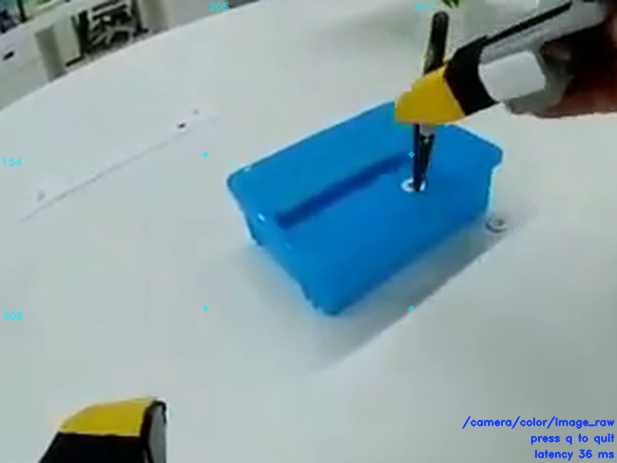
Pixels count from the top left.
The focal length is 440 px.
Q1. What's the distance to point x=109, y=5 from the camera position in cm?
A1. 350.8

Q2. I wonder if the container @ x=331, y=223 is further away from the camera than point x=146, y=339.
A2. Yes.

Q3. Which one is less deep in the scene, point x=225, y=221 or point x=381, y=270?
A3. point x=381, y=270

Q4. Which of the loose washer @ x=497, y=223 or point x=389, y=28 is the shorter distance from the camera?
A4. loose washer @ x=497, y=223

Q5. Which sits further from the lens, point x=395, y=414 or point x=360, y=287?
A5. point x=360, y=287

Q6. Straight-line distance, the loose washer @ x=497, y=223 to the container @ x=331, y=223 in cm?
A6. 12.5

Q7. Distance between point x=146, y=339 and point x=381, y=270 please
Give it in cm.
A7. 16.9

